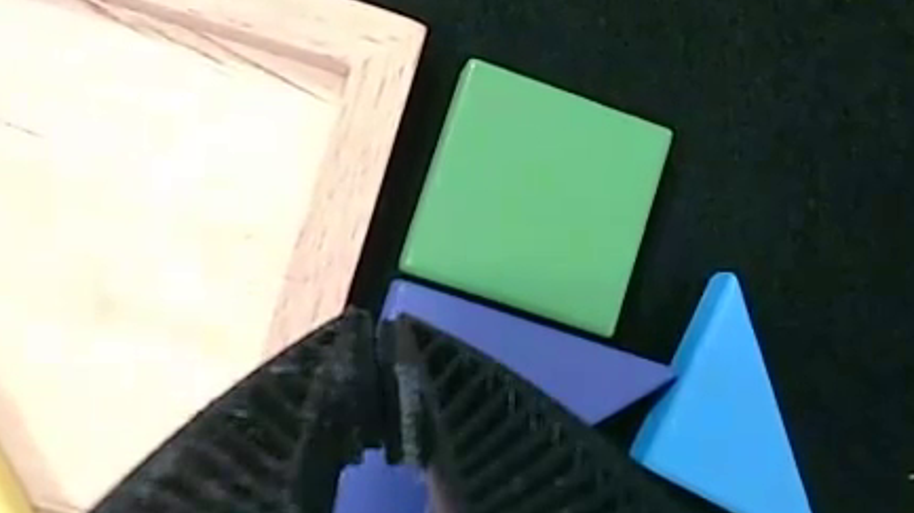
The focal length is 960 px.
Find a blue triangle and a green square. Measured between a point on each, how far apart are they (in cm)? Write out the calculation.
Blue triangle: at (712, 438), depth ≈ 15.3 cm
Green square: at (543, 176), depth ≈ 15.1 cm
Gap in the image plane ≈ 5.0 cm
Depth gap = 15.3 - 15.1 = 0.2 cm
Total distance = √(gap in the image plane² + depth gap²) = √(5.0² + 0.2²) = 5.0 cm
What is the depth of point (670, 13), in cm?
16.5
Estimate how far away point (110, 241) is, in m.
0.147
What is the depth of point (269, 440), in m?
0.103
